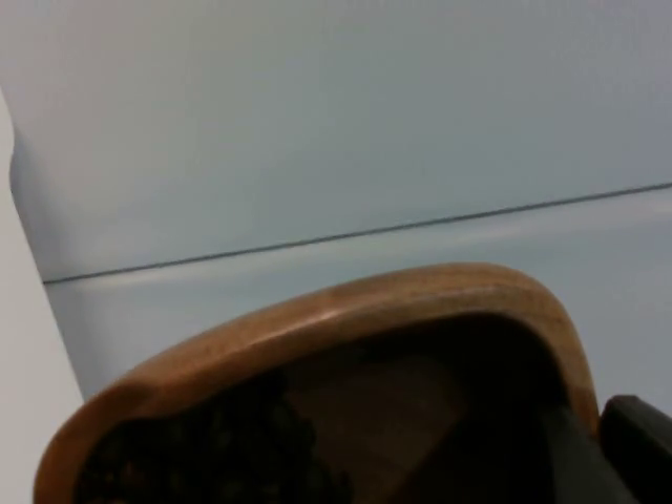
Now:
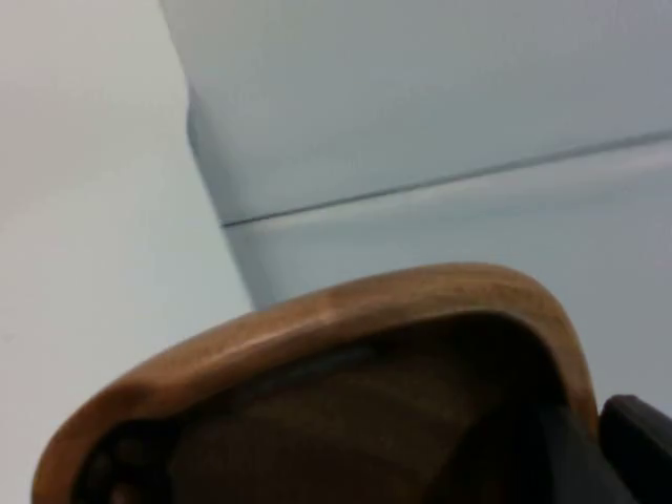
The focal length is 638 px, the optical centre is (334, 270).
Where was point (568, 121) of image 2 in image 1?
[402, 203]
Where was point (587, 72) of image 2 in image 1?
[419, 162]
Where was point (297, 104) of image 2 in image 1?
[138, 161]
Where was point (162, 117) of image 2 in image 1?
out of view
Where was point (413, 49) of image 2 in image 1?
[260, 122]
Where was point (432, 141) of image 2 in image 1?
[276, 210]
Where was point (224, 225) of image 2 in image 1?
[45, 282]
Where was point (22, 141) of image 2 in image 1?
out of view
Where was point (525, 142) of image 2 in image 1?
[364, 219]
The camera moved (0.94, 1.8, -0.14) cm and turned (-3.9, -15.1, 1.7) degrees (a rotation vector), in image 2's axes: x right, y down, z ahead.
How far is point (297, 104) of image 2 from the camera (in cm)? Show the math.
In image 1: (138, 161)
Lens distortion: small
With the camera's turn undone = (138, 161) rotated by (3.9, 15.1, -1.7) degrees = (307, 125)
Parallax in y = 125 - 104 = 21 px
Pixels from centre = 125 - 270 = -145 px
Depth = (focal length * move down - pixels from centre * move ahead) / parallax = (638 * 1.8 - (-145) * (-0.14)) / 21 = (1148.4 - 20.3) / 21 = 1128.1 / 21 = 53.7 cm
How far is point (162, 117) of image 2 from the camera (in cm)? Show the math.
In image 1: out of view, so can't triangulate
Depth by eye ≈ 54.5 cm
